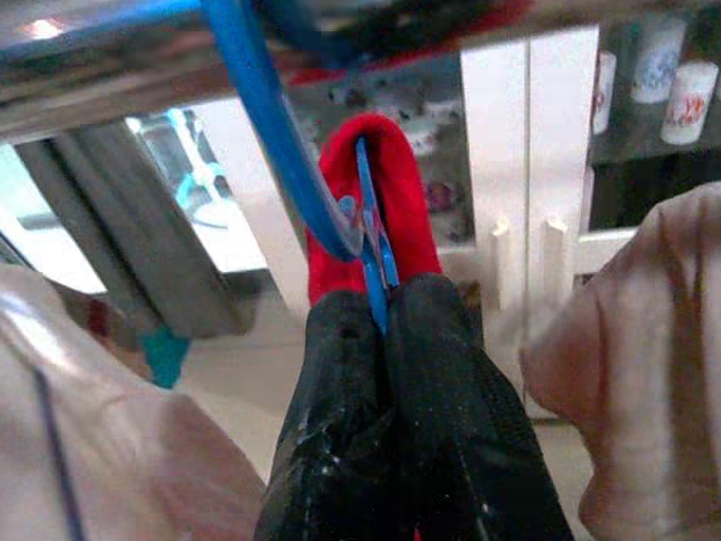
Q: Estimate the extra distance from the camera to the spot at pixel (511, 79) compared with the spot at pixel (407, 263). Report lengths in cm.
A: Around 33.2cm.
Q: From the camera's point of view, how much farther is the spot at pixel (700, 72) than the spot at pixel (511, 67) (cm)?
A: Around 10.1cm.
Q: Could you check if the spot at pixel (73, 189) is closer to the camera than 67cm?
A: No.
Q: Tell me the distance between the camera and the spot at pixel (318, 387). Report lengths in cm.
A: Around 6.5cm.
Q: How far from the camera would you say the spot at pixel (366, 340) is (cm)?
A: Around 7.7cm.
Q: Estimate the real-world distance between the spot at pixel (511, 67) and the spot at pixel (318, 387). Report lengths in cm.
A: Around 48.0cm.
Q: Give the 3D distance separating the spot at pixel (73, 189) and the spot at pixel (511, 79). Report lengths in cm.
A: Around 89.1cm.
